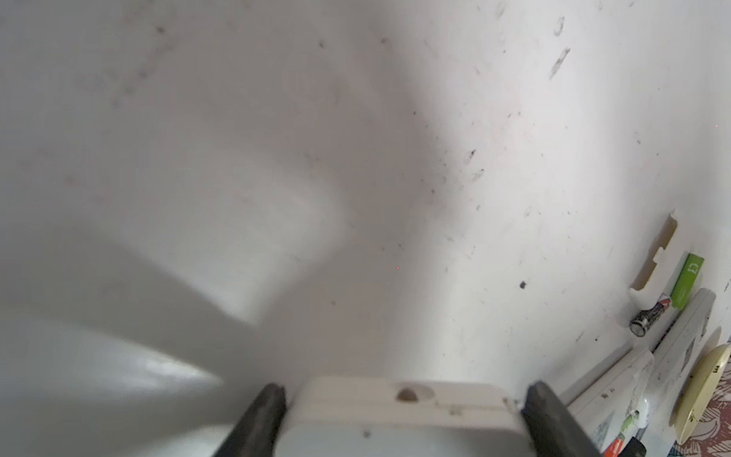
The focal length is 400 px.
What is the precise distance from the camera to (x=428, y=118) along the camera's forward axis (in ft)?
0.32

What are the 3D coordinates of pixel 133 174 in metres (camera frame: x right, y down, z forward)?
(-0.037, -0.009, 0.068)

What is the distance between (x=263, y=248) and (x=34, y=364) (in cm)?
3.9

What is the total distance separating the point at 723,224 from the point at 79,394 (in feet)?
1.55

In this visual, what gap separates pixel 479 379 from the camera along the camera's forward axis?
16.6 cm

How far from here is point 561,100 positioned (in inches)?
4.96

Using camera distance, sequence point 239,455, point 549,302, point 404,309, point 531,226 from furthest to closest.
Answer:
point 549,302 → point 531,226 → point 404,309 → point 239,455

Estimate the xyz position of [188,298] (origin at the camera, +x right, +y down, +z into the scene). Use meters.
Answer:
(-0.034, 0.012, 0.083)

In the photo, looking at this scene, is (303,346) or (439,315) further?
(439,315)

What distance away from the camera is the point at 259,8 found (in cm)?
6.6

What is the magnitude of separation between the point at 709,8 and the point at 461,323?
18.7 centimetres

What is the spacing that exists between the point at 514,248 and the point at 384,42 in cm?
9.1

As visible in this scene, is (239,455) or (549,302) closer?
(239,455)

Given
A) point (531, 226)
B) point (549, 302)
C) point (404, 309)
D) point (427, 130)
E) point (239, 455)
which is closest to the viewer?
point (239, 455)

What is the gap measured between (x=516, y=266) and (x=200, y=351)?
0.358ft

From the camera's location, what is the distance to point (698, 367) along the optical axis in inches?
21.15

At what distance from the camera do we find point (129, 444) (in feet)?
0.30

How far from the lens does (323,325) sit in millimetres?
106

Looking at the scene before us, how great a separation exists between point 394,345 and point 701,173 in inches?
10.31

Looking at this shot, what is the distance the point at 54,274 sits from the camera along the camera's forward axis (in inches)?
2.71

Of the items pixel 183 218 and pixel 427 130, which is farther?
pixel 427 130

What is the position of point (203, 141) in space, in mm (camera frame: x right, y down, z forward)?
(-28, -15, 71)

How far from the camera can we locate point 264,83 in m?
0.07
